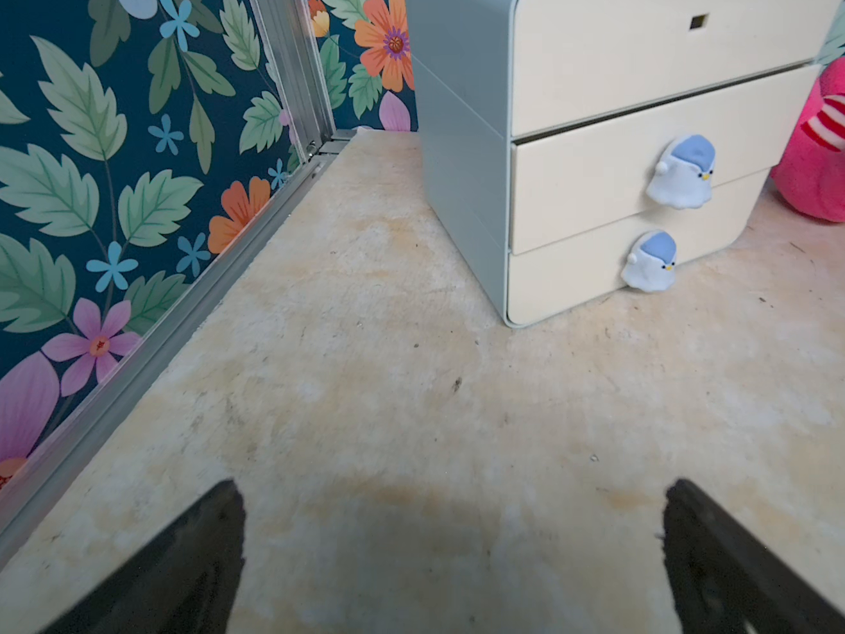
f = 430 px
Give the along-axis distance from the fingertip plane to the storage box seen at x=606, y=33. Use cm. 12 centimeters.
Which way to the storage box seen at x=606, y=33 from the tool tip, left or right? Right.
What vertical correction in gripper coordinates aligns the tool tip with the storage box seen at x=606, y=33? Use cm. 8 centimeters up.
